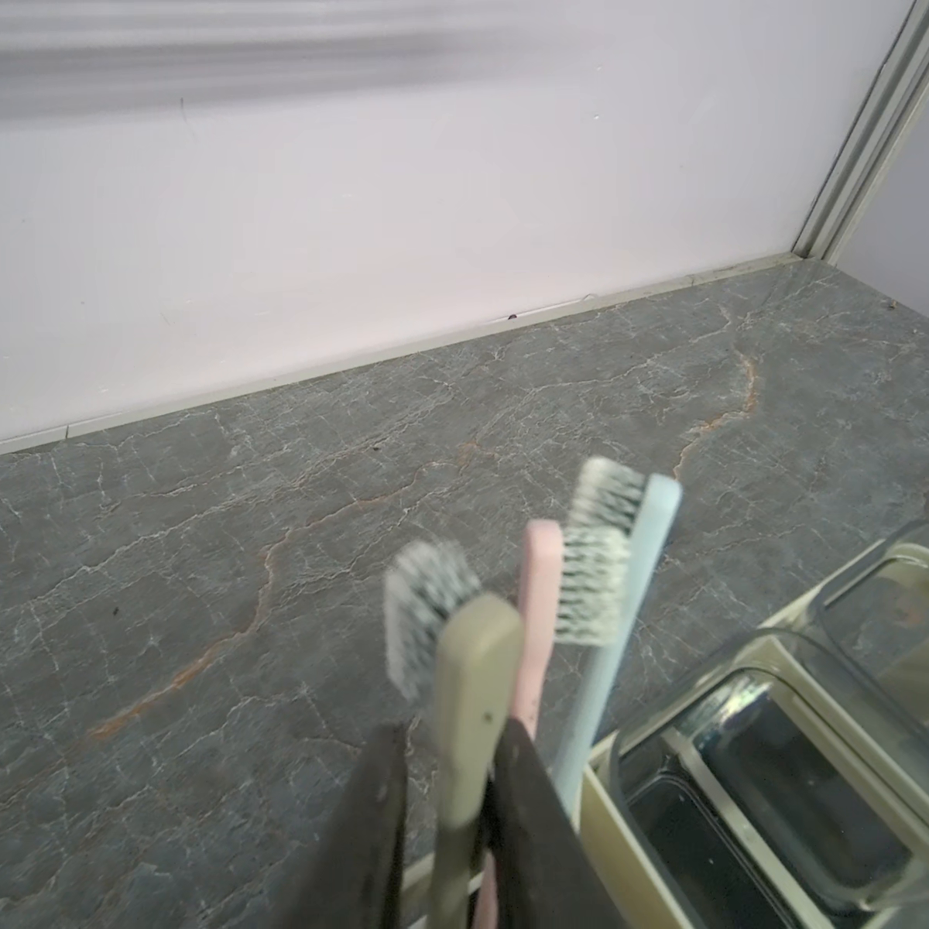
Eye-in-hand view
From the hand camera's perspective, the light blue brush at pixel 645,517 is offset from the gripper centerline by 1.6 in up.
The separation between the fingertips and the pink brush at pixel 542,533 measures 1.8 in.
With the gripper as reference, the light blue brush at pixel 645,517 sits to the right.
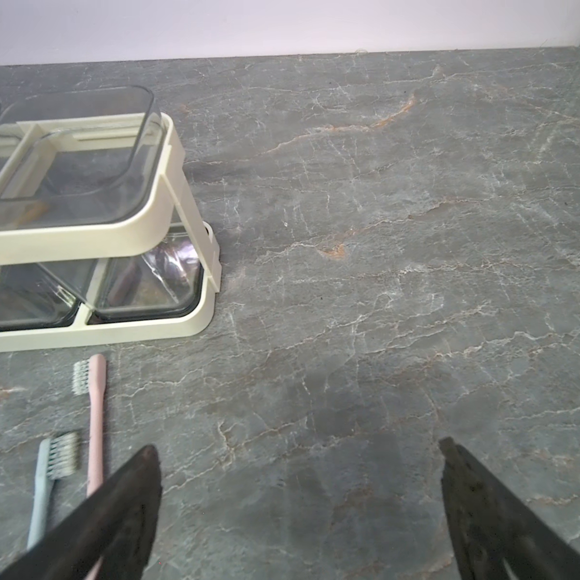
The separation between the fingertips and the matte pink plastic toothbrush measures 6.5 in.
